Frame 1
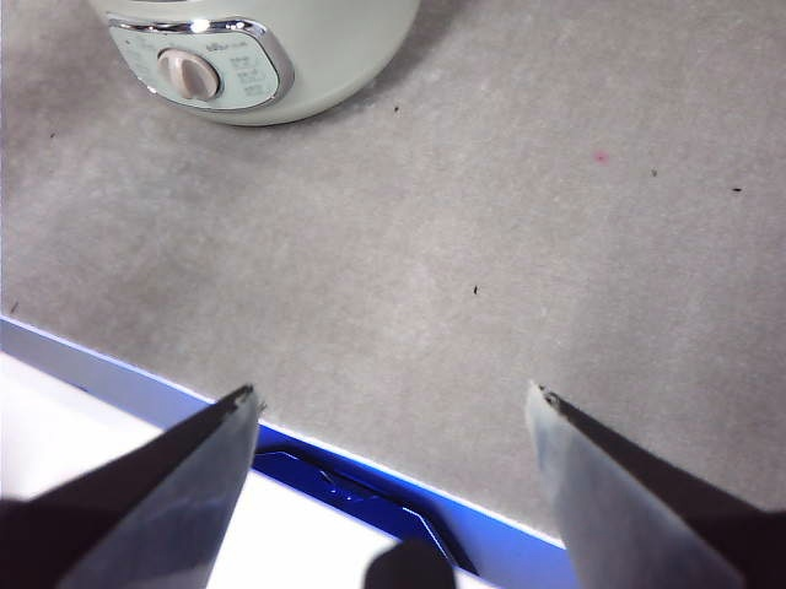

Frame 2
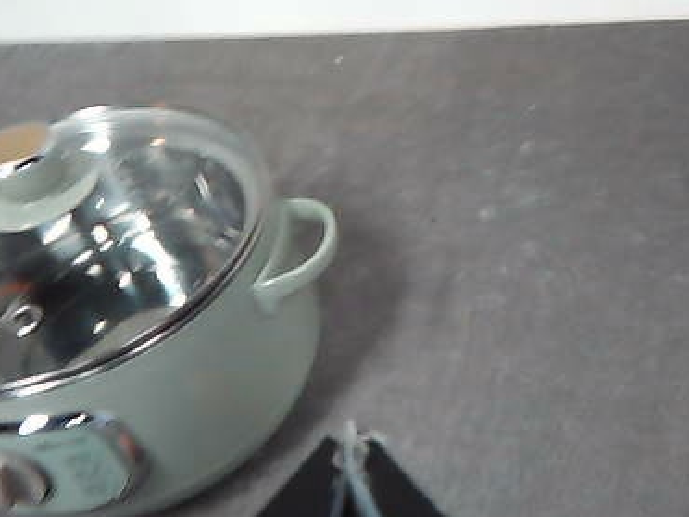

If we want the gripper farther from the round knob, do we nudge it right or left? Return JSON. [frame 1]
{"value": "right"}
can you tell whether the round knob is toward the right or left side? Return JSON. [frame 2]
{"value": "left"}
